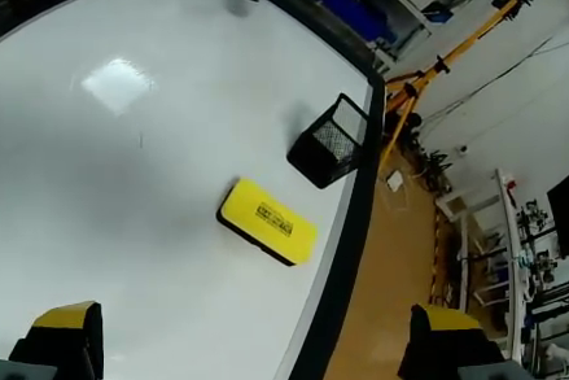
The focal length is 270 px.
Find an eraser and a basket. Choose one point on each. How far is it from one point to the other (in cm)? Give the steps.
Eraser: at (266, 221), depth ≈ 28.5 cm
Basket: at (328, 148), depth ≈ 33.0 cm
Gap in the image plane ≈ 11.6 cm
Depth gap = 33.0 − 28.5 = 4.5 cm
Distance = √(gap in the image plane² + depth gap²) = √(11.6² + 4.5²) = 12.4 cm
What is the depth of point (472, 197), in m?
2.511
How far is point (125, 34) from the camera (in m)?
0.329
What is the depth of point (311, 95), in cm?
46.9
